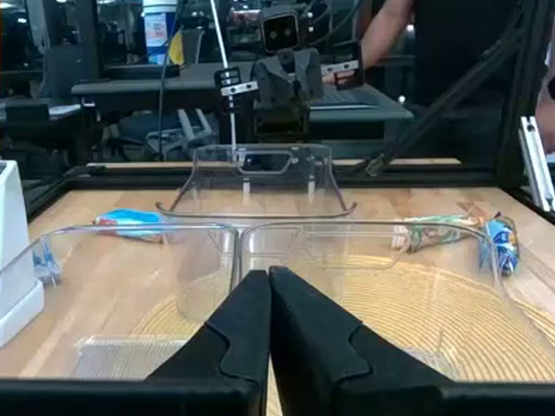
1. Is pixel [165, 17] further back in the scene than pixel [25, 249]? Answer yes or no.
Yes.
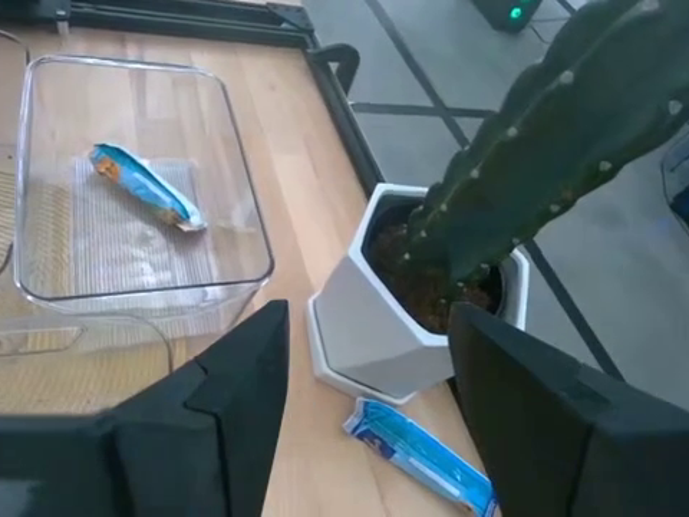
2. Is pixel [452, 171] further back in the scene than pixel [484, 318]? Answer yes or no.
Yes.
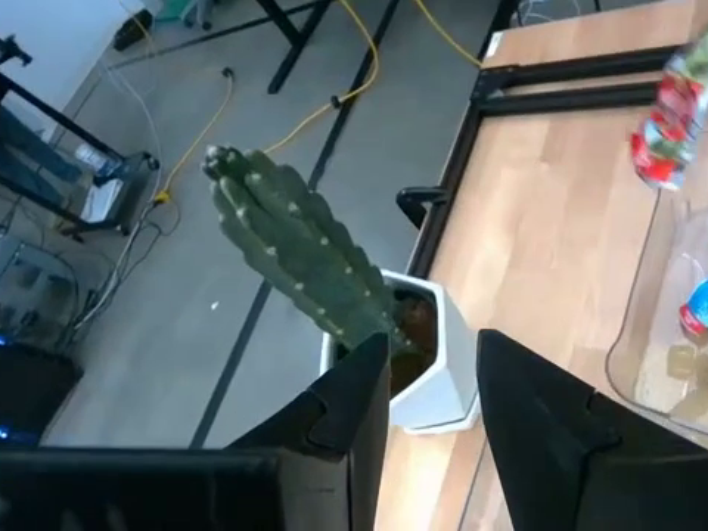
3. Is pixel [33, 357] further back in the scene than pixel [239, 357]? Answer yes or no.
Yes.
